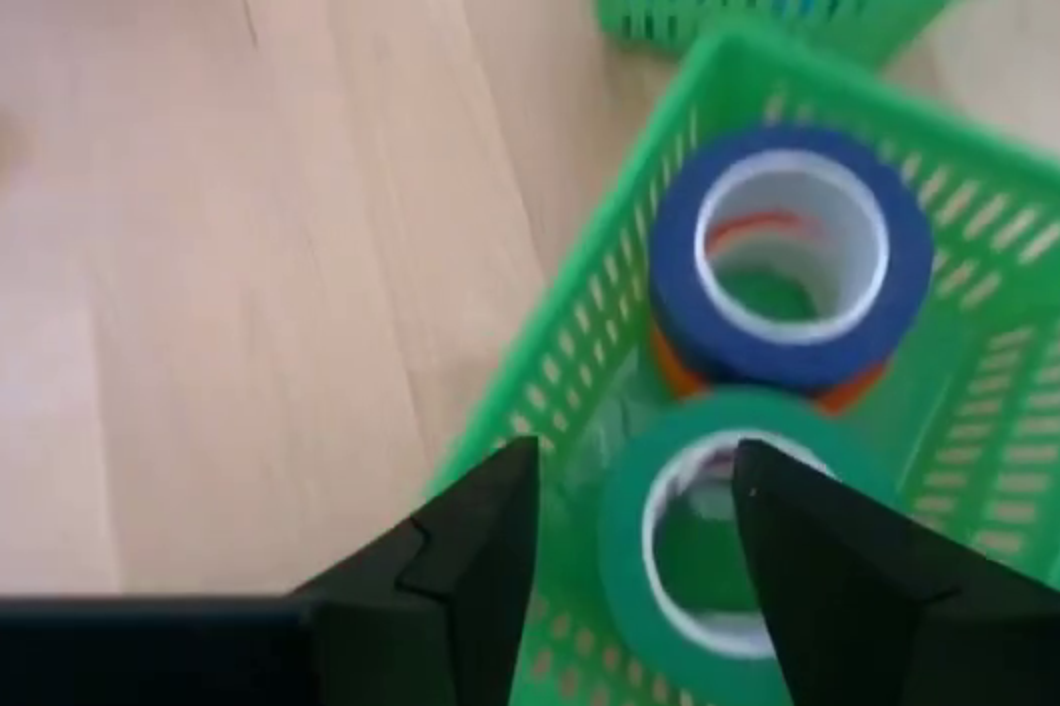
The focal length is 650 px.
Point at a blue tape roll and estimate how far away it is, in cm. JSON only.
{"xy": [811, 363], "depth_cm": 13.6}
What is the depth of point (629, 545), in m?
0.13
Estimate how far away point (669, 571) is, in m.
0.17
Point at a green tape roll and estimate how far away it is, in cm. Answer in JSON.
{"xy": [709, 649], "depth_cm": 12.5}
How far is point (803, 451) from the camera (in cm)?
13.4
